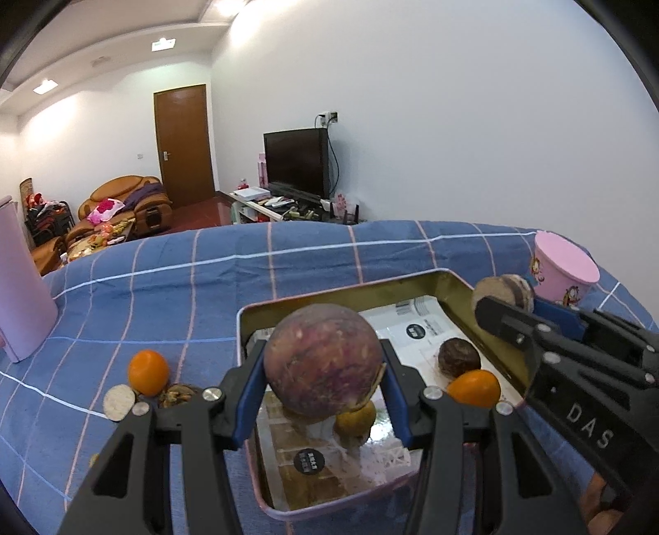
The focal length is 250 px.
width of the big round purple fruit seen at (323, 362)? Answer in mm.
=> approximately 46 mm
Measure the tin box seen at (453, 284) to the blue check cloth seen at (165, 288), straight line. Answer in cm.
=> approximately 30.6 cm
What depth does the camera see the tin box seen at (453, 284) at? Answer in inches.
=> approximately 8.8 in
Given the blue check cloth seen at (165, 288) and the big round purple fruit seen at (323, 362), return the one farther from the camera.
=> the blue check cloth
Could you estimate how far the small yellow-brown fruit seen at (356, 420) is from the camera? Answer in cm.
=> approximately 13.5 cm
